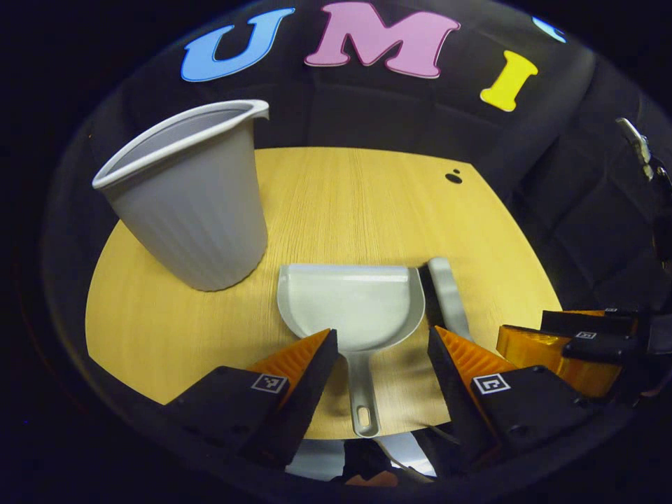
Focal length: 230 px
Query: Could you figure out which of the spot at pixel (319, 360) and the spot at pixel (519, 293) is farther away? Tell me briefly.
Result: The spot at pixel (519, 293) is deeper.
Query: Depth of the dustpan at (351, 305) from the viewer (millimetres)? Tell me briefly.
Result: The dustpan at (351, 305) sits about 256 mm away.
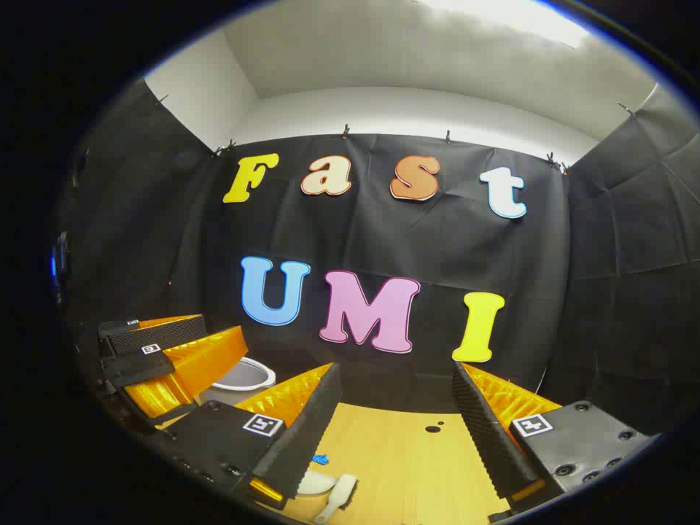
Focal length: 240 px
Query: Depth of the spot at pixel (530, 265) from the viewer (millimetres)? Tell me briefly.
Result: The spot at pixel (530, 265) sits about 819 mm away.
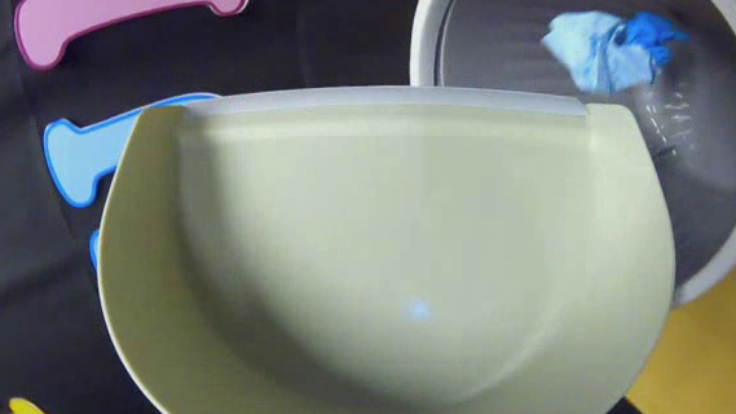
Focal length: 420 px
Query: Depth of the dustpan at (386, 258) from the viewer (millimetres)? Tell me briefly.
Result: The dustpan at (386, 258) sits about 141 mm away.
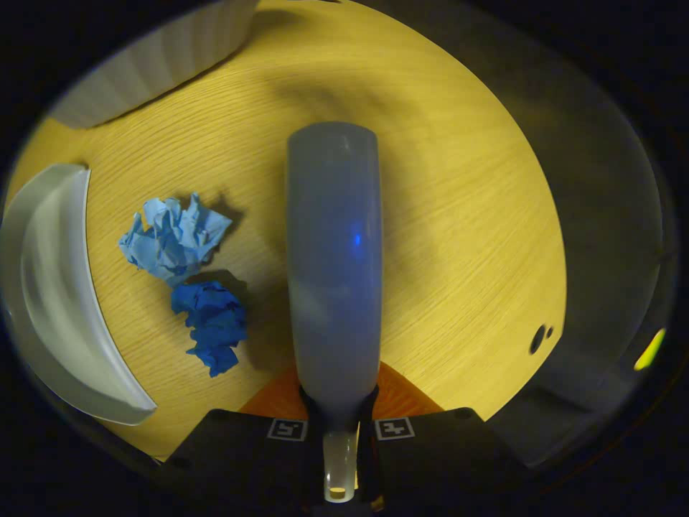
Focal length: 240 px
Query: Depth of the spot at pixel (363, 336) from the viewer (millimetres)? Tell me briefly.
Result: The spot at pixel (363, 336) sits about 82 mm away.
